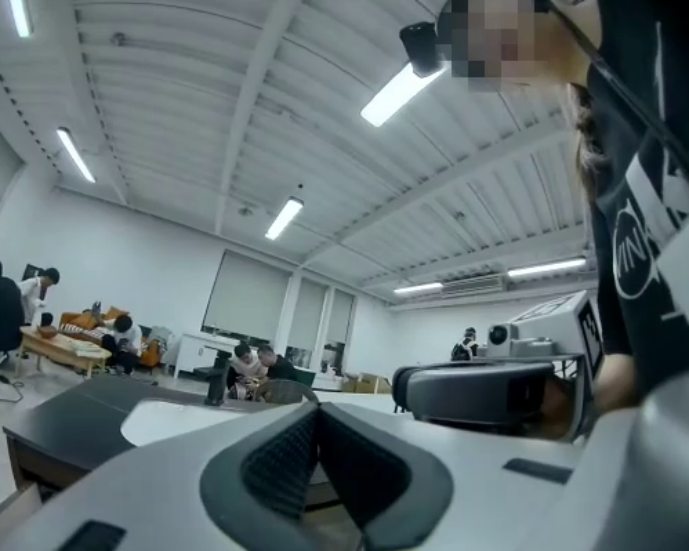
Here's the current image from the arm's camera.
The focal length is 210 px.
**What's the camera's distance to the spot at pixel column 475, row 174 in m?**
1.78

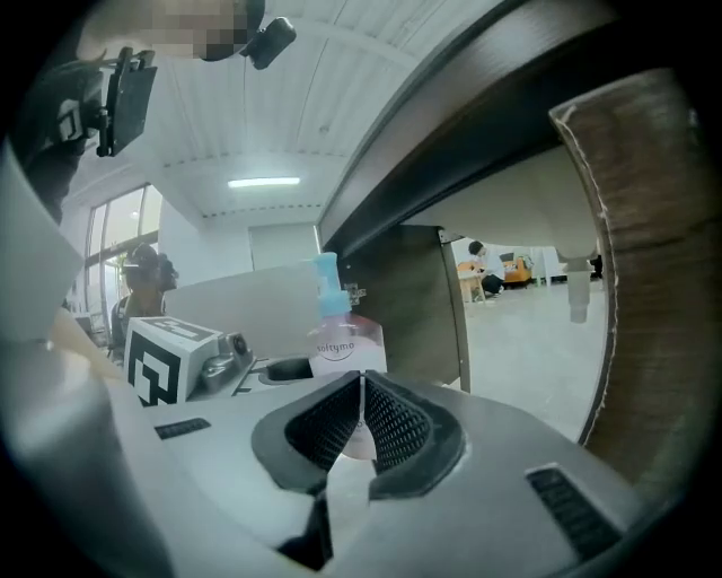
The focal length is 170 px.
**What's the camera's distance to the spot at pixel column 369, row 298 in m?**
0.40

